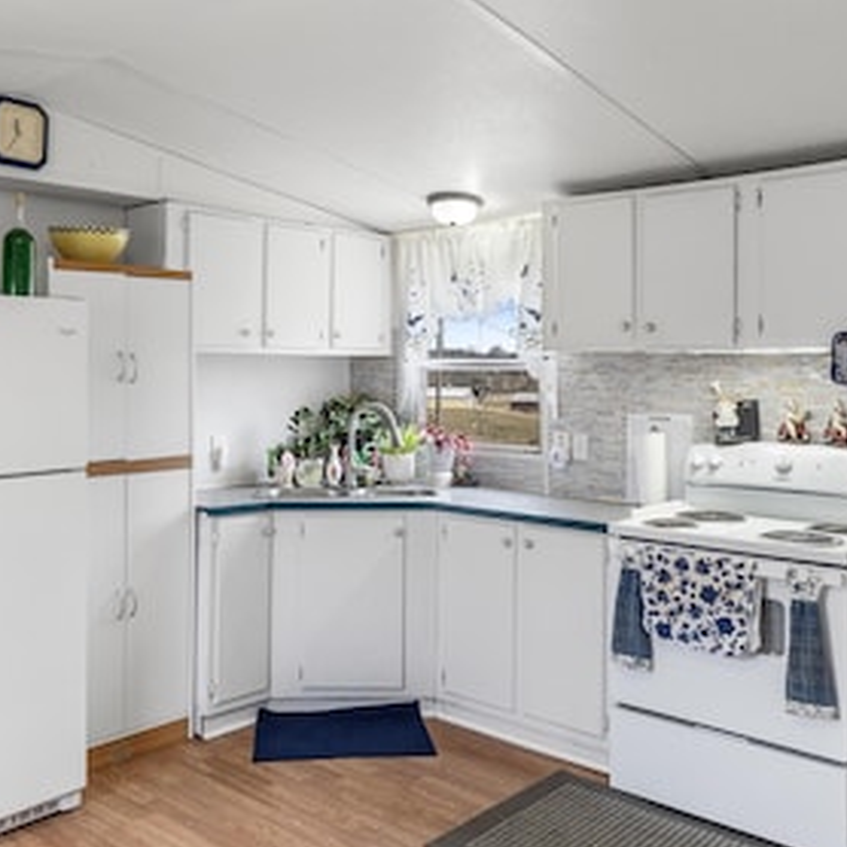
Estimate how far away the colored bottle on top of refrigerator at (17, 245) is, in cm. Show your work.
Edges: (18, 193), (17, 296)
Actual size ~ 35.5 cm
Size in the image = sqrt((18 - 17)**2 + (296 - 193)**2) = 103 px
Focal length ~ 950 px
Distance = focal length * actual size / size in the image = 950 * 35.5 / 103 = 327.4 cm
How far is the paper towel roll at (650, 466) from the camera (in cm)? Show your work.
Edges: (650, 428), (652, 504)
Actual size ~ 30.8 cm
Size in the image = sqrt((652 - 650)**2 + (504 - 428)**2) = 76 px
Distance = focal length * actual size / size in the image = 950 * 30.8 / 76 = 385.0 cm
